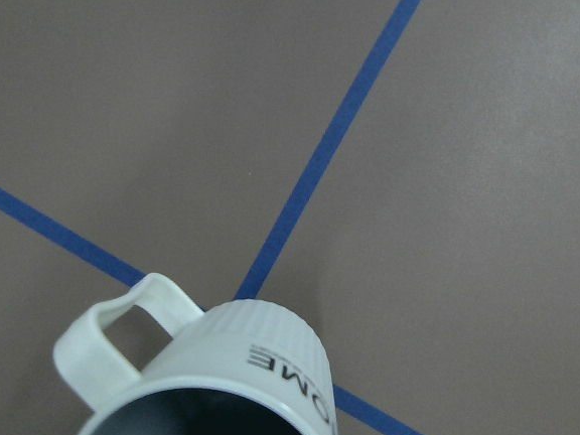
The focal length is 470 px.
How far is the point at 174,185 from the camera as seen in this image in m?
0.248

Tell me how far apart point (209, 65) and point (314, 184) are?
8.5cm

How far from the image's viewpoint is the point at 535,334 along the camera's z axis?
24.4 centimetres

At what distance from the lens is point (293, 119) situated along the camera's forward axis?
250mm

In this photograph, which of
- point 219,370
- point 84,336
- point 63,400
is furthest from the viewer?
point 63,400

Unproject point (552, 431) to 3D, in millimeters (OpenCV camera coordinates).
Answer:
(138, 113, 241)

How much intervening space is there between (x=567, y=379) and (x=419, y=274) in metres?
0.096

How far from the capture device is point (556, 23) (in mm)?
253

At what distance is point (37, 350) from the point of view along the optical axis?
24.3 cm

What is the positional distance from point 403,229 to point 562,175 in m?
0.091

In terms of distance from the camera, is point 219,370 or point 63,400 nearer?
point 219,370

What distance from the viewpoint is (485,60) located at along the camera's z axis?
252 mm

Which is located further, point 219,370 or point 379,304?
point 379,304

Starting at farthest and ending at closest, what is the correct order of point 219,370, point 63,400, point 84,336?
point 63,400 > point 84,336 > point 219,370

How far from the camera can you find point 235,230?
0.810 feet

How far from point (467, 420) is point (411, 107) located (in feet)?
0.553

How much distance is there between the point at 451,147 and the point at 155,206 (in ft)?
0.529

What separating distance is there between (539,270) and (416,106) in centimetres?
11.0

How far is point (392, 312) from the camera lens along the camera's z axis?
0.244 meters

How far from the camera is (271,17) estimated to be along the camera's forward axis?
0.253m

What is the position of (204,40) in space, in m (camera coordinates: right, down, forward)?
(-0.046, -0.095, 0.253)

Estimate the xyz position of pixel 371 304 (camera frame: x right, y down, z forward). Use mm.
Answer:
(43, 46, 245)
